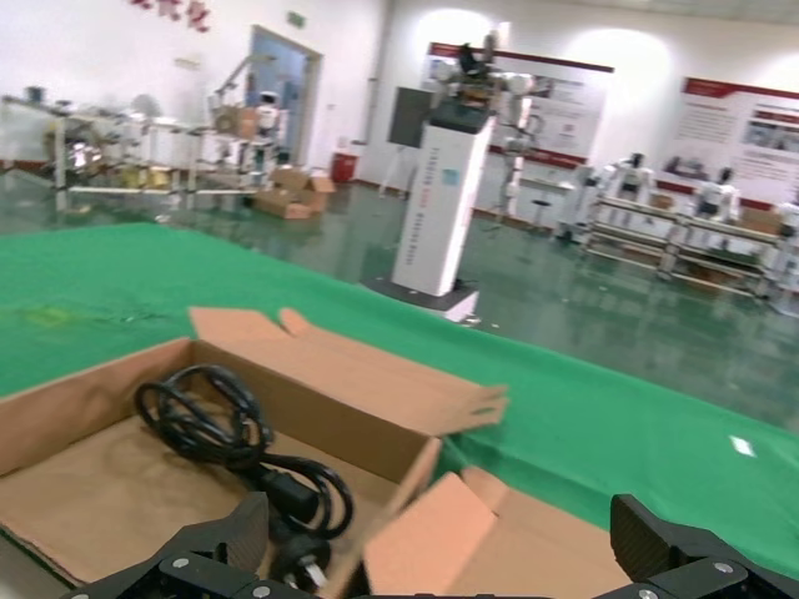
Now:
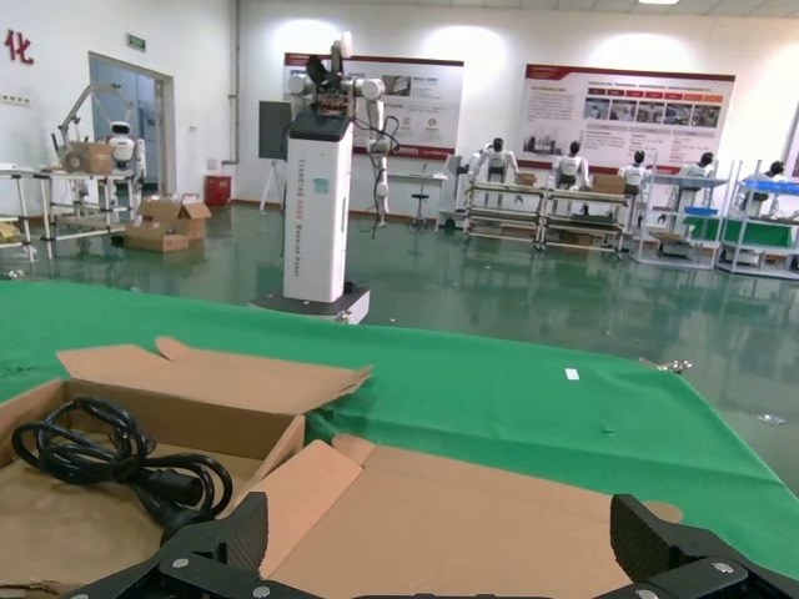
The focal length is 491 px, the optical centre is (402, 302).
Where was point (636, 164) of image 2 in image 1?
[795, 202]
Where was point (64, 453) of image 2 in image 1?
[182, 424]
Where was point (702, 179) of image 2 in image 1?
out of view
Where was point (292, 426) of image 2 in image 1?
[426, 450]
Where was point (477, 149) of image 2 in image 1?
[611, 162]
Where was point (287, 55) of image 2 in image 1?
[433, 45]
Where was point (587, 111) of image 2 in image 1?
[748, 136]
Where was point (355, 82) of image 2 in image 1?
[503, 76]
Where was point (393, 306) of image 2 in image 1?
[495, 310]
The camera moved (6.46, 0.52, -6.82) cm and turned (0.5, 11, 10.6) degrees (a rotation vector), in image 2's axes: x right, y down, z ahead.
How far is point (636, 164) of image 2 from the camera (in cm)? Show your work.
Match in image 1: (795, 202)
Lens distortion: small
Corrected for the turn = (795, 202) rotated by (-0.5, -11, -10.6) degrees = (639, 163)
Disparity in x = 639 − 636 = 3 px, too small to triangulate
Estimated depth ≈ 616.1 cm
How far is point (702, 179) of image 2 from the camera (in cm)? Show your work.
Match in image 1: out of view, so can't triangulate
Estimated depth ≈ 575.1 cm
